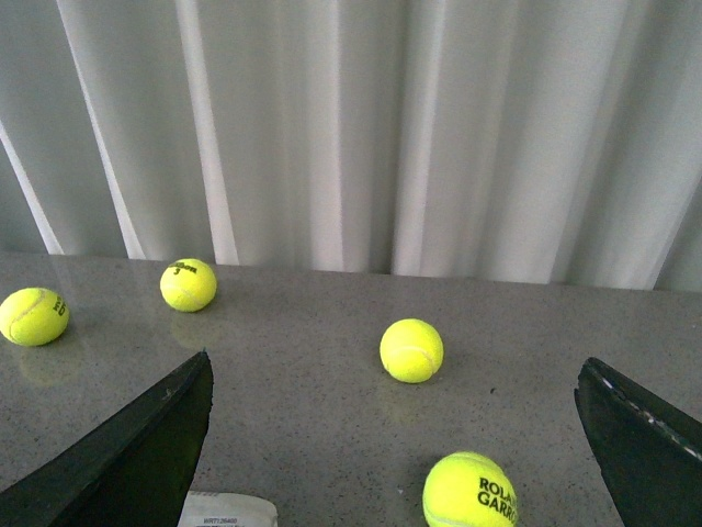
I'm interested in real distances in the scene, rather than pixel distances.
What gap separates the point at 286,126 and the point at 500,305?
0.39 m

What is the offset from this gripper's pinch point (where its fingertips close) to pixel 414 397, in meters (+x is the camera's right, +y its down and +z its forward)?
(0.058, 0.113, 0.358)

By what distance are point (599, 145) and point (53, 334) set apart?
0.73 meters

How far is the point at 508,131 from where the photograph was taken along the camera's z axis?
1.866 ft

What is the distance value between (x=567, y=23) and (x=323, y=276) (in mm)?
445

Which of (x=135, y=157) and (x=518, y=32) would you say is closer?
(x=518, y=32)

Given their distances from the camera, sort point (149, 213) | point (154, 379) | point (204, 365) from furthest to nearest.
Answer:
point (149, 213)
point (154, 379)
point (204, 365)

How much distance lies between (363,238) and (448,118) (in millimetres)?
211

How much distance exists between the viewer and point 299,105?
0.57 meters

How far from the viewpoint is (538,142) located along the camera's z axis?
56.3 cm

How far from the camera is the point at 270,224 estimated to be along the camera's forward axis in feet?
2.23

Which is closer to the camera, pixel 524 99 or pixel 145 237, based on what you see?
pixel 524 99

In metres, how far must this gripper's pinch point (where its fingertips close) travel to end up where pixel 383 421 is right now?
0.36

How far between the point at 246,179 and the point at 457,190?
298mm

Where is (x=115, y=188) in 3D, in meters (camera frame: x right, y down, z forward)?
(-0.341, -0.117, 0.629)

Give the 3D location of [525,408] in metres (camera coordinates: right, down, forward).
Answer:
(0.180, 0.145, 0.448)

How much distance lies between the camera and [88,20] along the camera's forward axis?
513 mm

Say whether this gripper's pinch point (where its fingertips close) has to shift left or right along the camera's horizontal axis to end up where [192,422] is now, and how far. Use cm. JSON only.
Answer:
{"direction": "left", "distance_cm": 4.1}

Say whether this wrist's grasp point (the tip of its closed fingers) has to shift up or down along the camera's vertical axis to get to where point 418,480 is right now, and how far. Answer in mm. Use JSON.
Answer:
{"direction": "down", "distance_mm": 161}

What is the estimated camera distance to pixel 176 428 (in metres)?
0.08

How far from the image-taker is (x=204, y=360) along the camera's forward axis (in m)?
0.10

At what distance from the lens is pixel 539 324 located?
0.57 m

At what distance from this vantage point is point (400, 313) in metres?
0.59

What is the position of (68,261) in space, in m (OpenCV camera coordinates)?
(-0.452, -0.011, 0.693)

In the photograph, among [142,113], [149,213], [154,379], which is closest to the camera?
[154,379]

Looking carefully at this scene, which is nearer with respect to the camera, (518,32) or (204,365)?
(204,365)
